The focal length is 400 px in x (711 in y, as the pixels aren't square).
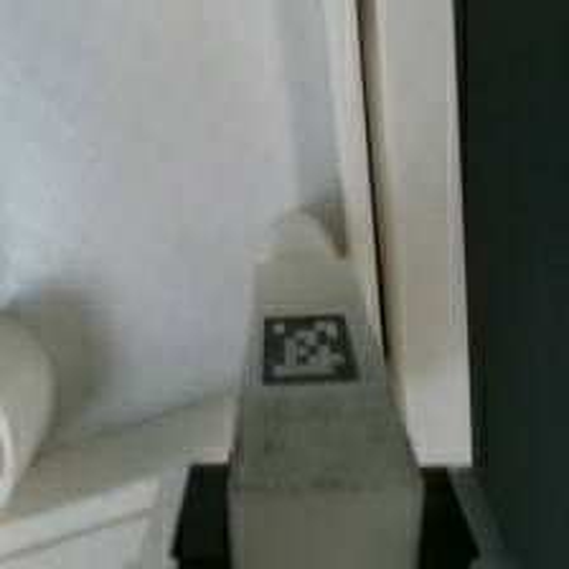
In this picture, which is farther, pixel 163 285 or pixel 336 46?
pixel 163 285

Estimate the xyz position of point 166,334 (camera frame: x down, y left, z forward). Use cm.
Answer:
(1.2, 4.7, 15.3)

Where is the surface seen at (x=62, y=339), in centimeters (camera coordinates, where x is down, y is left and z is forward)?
(1.3, 8.6, 15.2)

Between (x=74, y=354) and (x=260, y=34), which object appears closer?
(x=260, y=34)

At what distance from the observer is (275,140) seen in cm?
14.0

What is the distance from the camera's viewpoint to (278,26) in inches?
5.24

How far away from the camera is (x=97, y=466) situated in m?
0.150

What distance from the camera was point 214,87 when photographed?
13.6 centimetres

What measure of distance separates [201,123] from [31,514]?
99mm

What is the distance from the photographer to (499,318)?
156 mm

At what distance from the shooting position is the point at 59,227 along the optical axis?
0.474ft

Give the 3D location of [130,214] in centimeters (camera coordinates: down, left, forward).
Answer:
(-1.3, 5.7, 14.4)

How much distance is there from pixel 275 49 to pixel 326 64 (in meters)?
0.017

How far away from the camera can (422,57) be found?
0.371 ft

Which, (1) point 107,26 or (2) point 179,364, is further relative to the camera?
(2) point 179,364

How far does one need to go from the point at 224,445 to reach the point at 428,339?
7.2 centimetres

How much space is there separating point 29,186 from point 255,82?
8.2 centimetres

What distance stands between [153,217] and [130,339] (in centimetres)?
2.9

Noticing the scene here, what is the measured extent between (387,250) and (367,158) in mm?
19

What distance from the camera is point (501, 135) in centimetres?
14.4

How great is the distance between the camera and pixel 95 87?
0.136m
